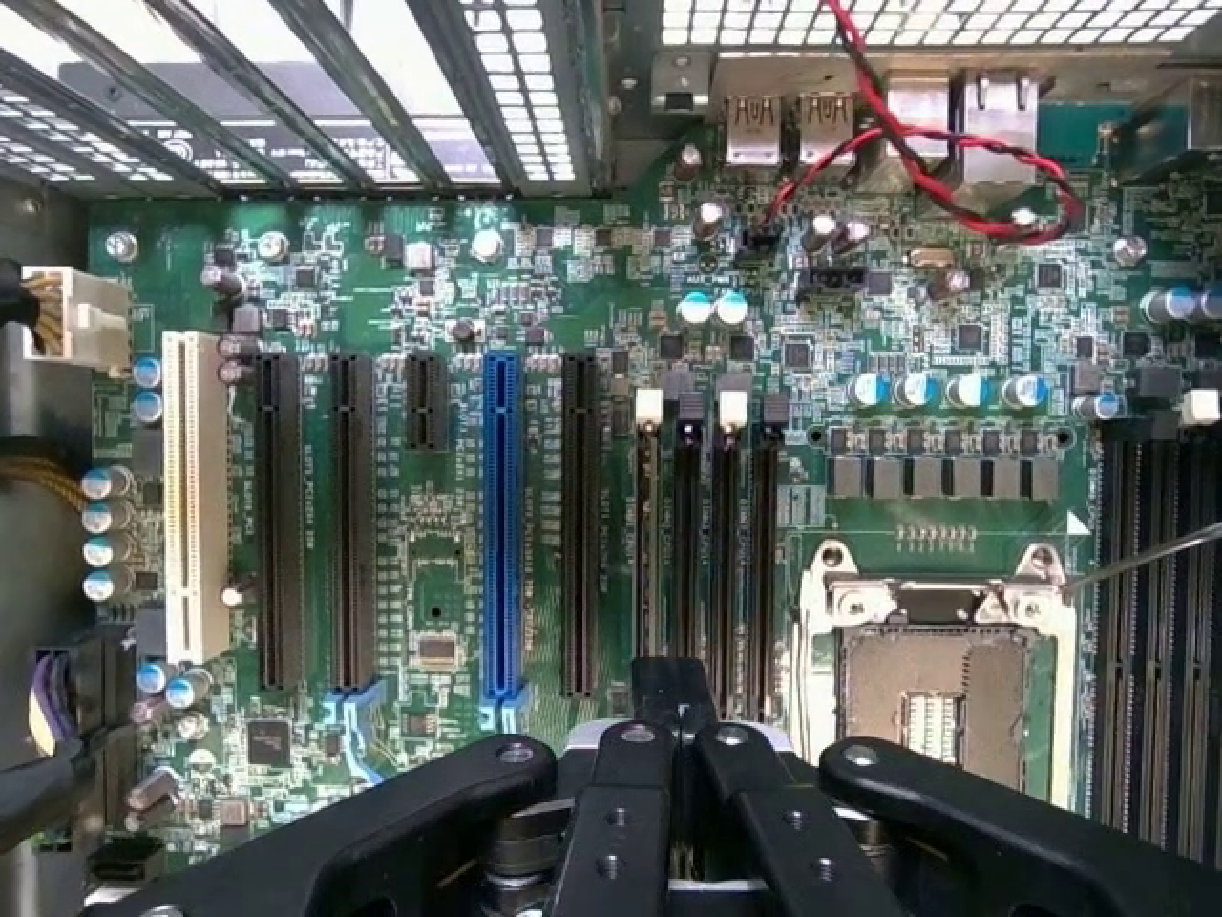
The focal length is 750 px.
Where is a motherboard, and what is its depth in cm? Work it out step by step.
Location: (461, 457)
Edges: (86, 515), (1100, 455)
Size in the image = sqrt((1100 - 86)^2 + (515 - 455)^2) = 1016 px
Physical size ≈ 27.1 cm
Distance = focal length * physical size / size in the image = 750 * 27.1 / 1016 = 20.0 cm
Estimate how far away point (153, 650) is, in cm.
20.3
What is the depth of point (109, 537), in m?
0.200
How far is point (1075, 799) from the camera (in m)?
0.203
